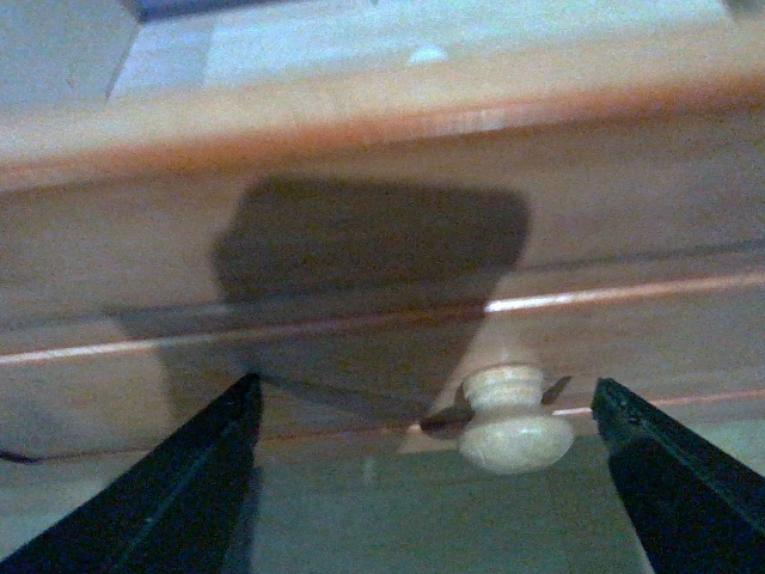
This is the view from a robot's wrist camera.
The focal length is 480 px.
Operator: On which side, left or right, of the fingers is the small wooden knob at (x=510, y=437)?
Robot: Right, as far as I can tell.
